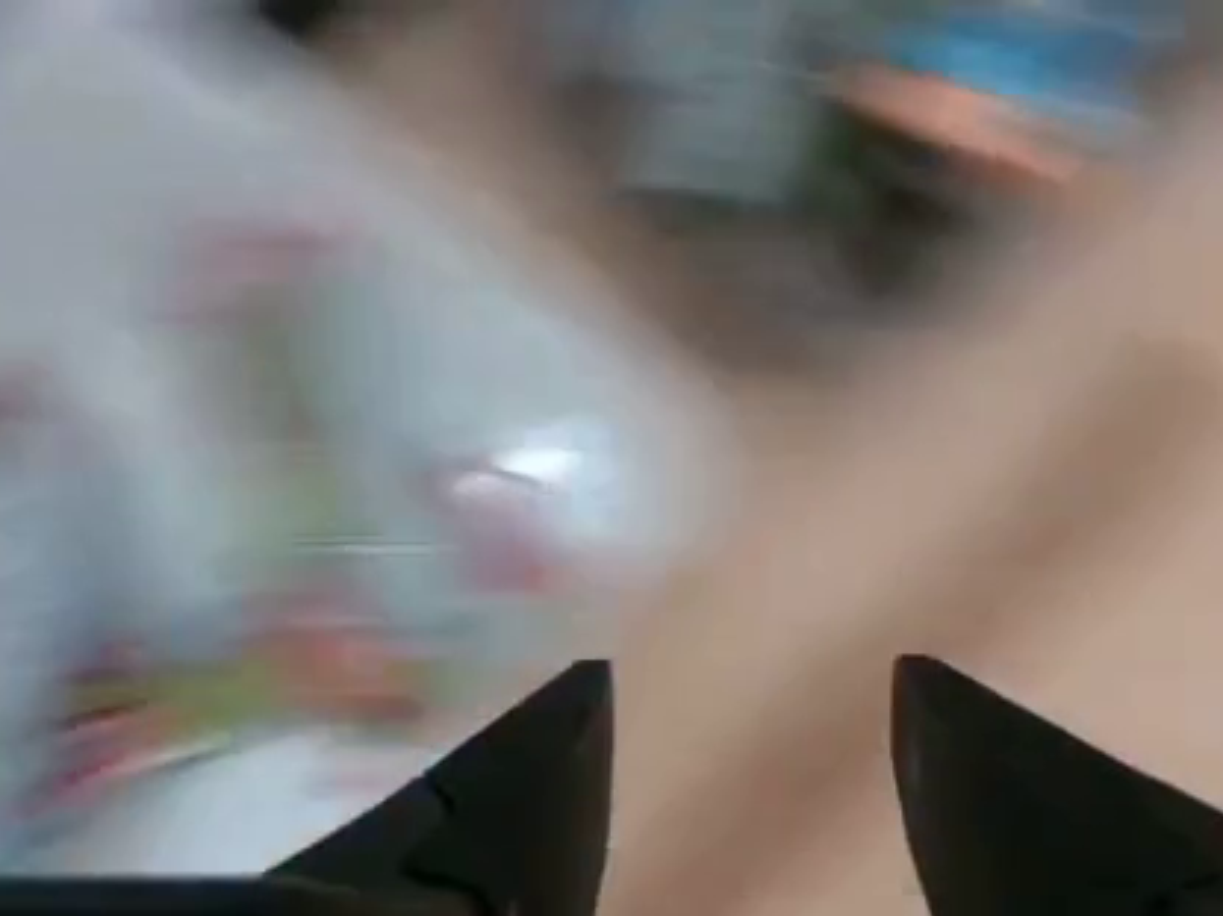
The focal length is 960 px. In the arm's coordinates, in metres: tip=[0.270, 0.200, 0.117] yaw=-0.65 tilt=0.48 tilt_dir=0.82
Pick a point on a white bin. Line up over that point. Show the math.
White bin: at (166, 531)
Going straight down, the gripper lands at: (688, 683)
Offset right in the picture: about -0.126 m
Offset up in the picture: about 0.036 m
Picture right, in the arm's axes = (cos(yaw), sin(yaw)) = (cos(-0.65), sin(-0.65)) = (0.796, -0.605)
Picture up, in the arm's axes = (-sin(yaw), cos(yaw)) = (0.605, 0.796)
Move = offset right * picture right + offset up * picture up = -0.126 * (0.796, -0.605) + 0.036 * (0.605, 0.796) = (-0.079, 0.105) m
Target = tip + move = (0.270, 0.200) + (-0.079, 0.105) = (0.191, 0.305) m
Distance to move = sqrt((-0.079)^2 + 0.105^2) = 0.131 m
Lined up before moving (within 0.02 m)? 0.131 >= 0.02, so no
